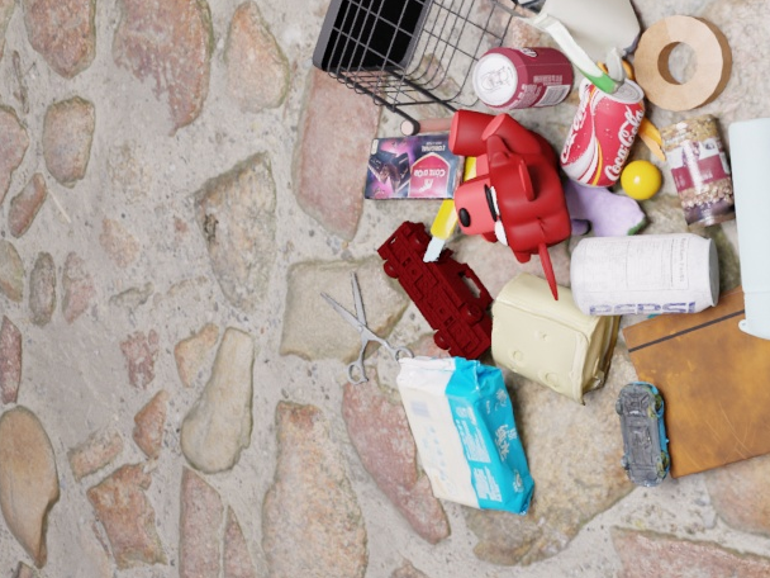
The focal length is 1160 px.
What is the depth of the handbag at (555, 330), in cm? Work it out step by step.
Edge pixels: (492, 308), (610, 363)
Physical size across the line of sight: about 13.8 cm
Size in pixels = sqrt((610 - 492)^2 + (363 - 308)^2) = 130 px
Distance from the camera = focal length * physical size / size in pixels = 1160 * 13.8 / 130 = 123.1 cm
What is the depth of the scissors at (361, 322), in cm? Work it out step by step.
Edge pixels: (351, 272), (410, 357)
Physical size across the line of sight: about 12.4 cm
Size in pixels = sqrt((410 - 351)^2 + (357 - 272)^2) = 103 px
Distance from the camera = focal length * physical size / size in pixels = 1160 * 12.4 / 103 = 139.7 cm
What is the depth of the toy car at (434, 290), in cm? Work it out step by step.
Edge pixels: (399, 226), (486, 351)
Physical size across the line of sight: about 17.2 cm
Size in pixels = sqrt((486 - 399)^2 + (351 - 226)^2) = 152 px
Distance from the camera = focal length * physical size / size in pixels = 1160 * 17.2 / 152 = 131.3 cm
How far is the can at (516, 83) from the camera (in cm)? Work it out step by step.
Edge pixels: (470, 78), (573, 78)
Physical size across the line of sight: about 10.6 cm
Size in pixels = 573 - 470 = 103 px
Distance from the camera = focal length * physical size / size in pixels = 1160 * 10.6 / 103 = 119.4 cm
